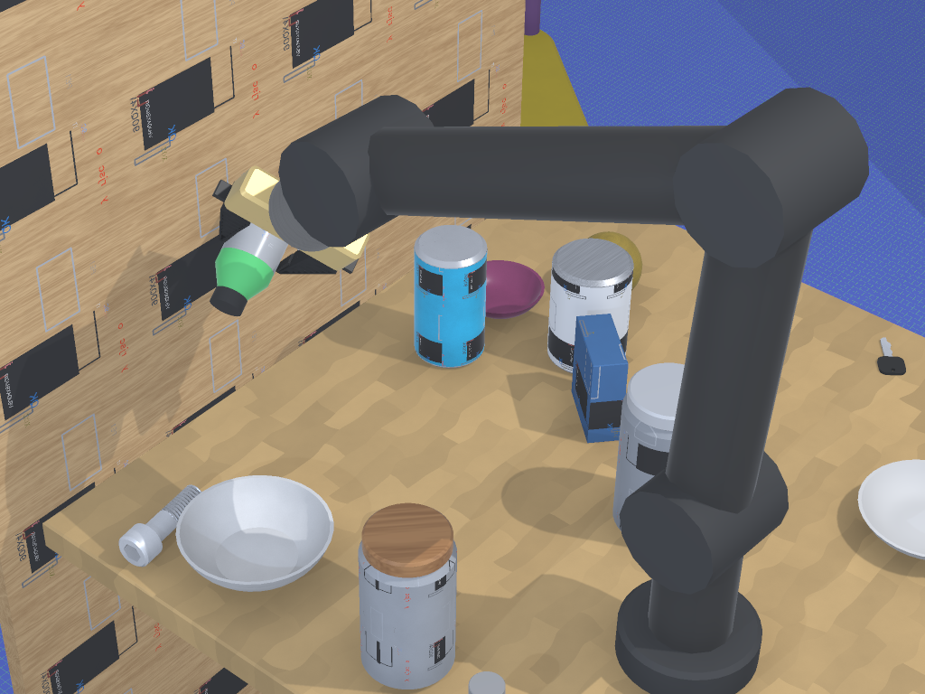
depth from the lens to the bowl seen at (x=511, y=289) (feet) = 6
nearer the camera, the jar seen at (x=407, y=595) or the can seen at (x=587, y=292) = jar
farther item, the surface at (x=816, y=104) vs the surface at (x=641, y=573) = surface at (x=641, y=573)
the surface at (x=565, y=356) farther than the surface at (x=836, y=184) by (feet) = 2
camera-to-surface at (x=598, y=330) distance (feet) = 6
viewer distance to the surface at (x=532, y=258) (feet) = 6
